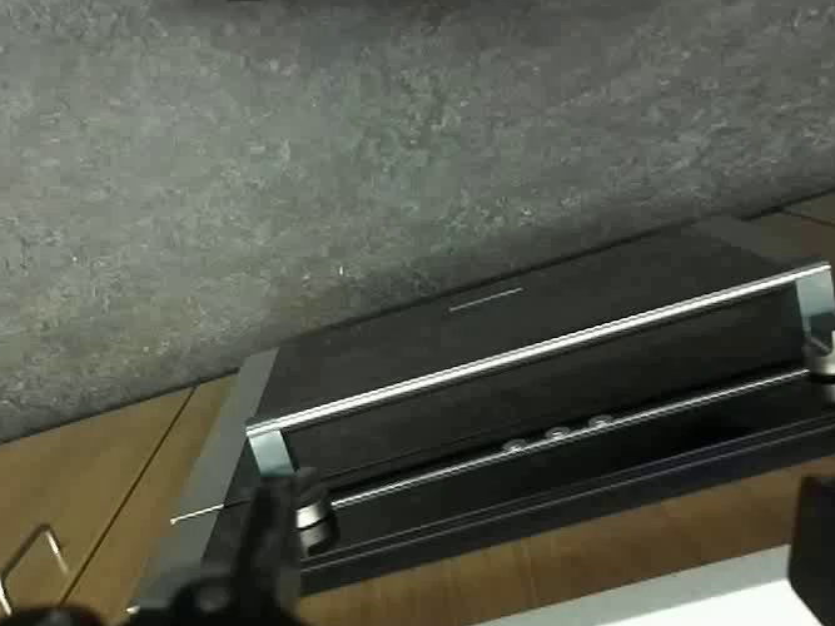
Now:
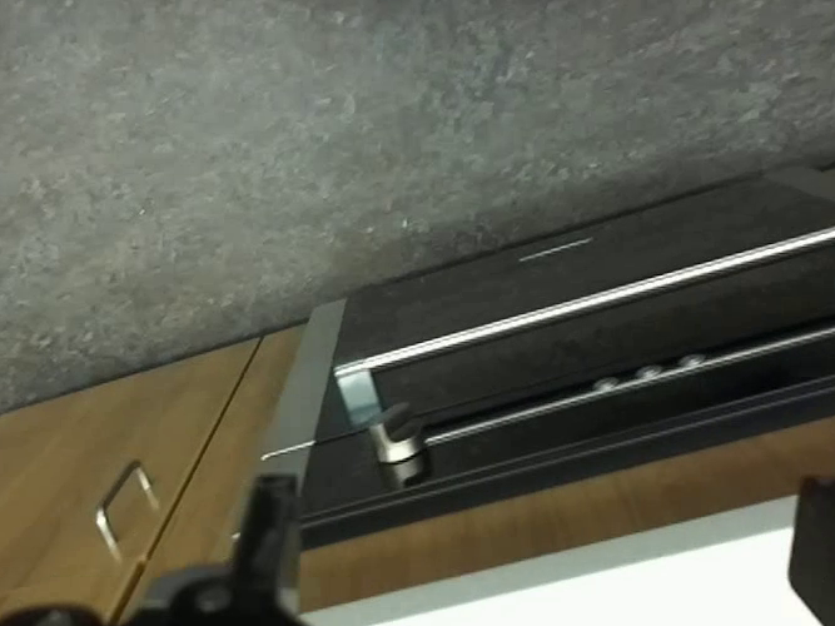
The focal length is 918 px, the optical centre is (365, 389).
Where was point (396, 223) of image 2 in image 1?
[332, 270]
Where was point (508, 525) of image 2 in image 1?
[407, 597]
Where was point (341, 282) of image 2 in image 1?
[278, 329]
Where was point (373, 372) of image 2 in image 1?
[285, 432]
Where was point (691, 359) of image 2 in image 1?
[599, 420]
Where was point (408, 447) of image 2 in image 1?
[314, 512]
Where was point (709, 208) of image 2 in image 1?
[635, 259]
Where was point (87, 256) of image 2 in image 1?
[18, 303]
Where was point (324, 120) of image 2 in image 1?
[259, 168]
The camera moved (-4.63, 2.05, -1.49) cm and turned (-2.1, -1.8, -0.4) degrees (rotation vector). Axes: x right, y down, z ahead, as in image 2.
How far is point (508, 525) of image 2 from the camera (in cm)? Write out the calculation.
In image 1: (407, 597)
Lens distortion: small
Without the rotation = (407, 597) rotated by (2.1, 1.8, 0.4) degrees = (434, 563)
Disparity in x = 434 - 508 = -74 px
Pixels from centre = 434 - 365 = 69 px
Depth = (focal length * move right - pixels from centre * move ahead) / disparity = (918 * (-4.63) - 69 * (-1.49)) / (-74) = (-4250.34 - (-102.81)) / (-74) = -4147.53 / (-74) = 56.0 cm
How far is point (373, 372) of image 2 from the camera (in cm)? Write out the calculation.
In image 1: (285, 432)
Lens distortion: small
Without the rotation = (285, 432) rotated by (2.1, 1.8, 0.4) degrees = (314, 398)
Disparity in x = 314 - 373 = -59 px
Pixels from centre = 314 - 365 = -51 px
Depth = (focal length * move right - pixels from centre * move ahead) / disparity = (918 * (-4.63) - (-51) * (-1.49)) / (-59) = (-4250.34 - 75.99) / (-59) = -4326.33 / (-59) = 73.3 cm
